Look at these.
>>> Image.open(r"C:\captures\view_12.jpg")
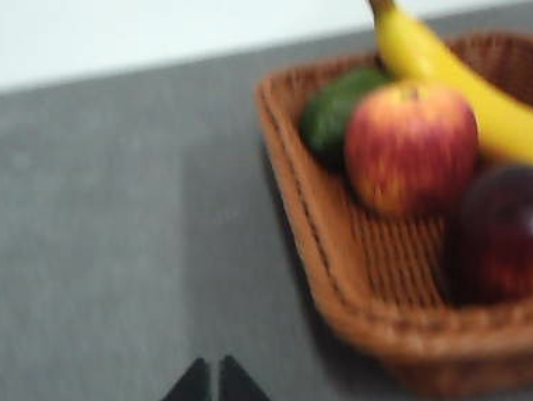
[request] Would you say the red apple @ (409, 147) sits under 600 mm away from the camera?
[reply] yes
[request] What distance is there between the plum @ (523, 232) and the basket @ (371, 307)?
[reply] about 76 mm
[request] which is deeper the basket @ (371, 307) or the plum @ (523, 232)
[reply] the plum
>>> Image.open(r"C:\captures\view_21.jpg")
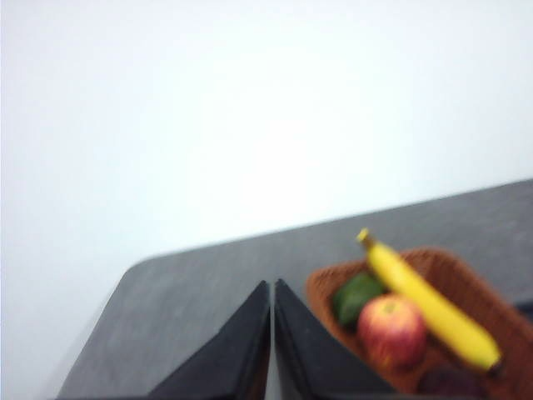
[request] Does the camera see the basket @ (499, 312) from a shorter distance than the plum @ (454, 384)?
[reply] no
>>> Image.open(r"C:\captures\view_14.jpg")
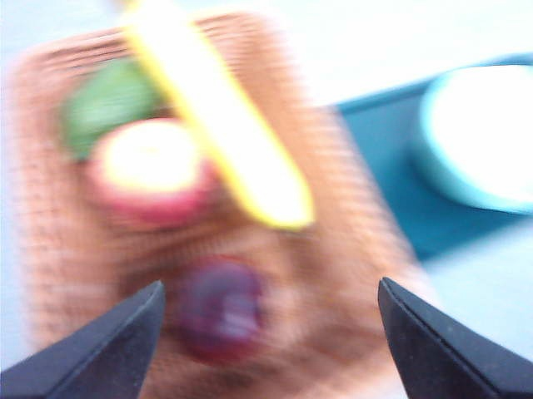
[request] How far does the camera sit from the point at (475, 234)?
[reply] about 308 mm
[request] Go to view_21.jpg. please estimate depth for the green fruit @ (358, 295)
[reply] about 441 mm
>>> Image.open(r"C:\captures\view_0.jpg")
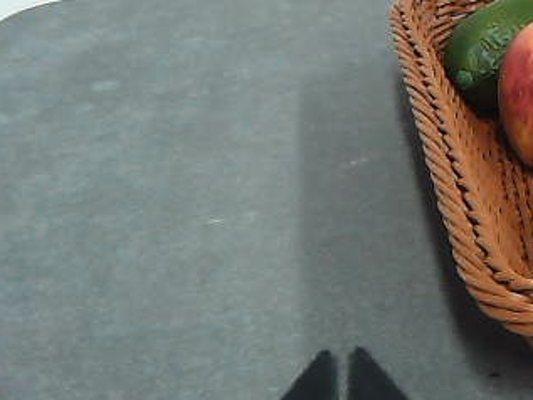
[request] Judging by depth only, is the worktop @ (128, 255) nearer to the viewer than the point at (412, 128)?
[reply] yes
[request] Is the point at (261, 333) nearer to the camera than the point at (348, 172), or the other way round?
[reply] the point at (261, 333)
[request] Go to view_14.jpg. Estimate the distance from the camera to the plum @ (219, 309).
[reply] about 199 mm
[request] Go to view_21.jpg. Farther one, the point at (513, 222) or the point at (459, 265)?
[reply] the point at (513, 222)
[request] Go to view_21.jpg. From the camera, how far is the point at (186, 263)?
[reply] about 727 mm
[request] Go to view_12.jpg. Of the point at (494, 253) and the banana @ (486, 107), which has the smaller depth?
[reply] the point at (494, 253)
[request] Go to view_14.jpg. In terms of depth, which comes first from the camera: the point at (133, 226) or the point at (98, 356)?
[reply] the point at (98, 356)
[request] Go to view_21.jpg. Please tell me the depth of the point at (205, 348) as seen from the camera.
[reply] about 82 mm
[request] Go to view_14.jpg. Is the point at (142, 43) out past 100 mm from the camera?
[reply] yes
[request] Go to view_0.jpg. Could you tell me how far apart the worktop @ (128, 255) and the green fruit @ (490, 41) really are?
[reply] about 204 mm
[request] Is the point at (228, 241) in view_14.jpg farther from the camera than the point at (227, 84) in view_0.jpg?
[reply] no
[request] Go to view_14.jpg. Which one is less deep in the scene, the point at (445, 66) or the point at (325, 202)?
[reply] the point at (325, 202)
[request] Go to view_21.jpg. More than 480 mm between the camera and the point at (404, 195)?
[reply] yes
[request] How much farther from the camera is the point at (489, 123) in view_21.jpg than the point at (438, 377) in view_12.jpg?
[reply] 503 mm
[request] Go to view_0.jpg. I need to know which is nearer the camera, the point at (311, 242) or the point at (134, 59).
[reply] the point at (311, 242)
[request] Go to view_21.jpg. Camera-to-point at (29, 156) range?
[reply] about 666 mm
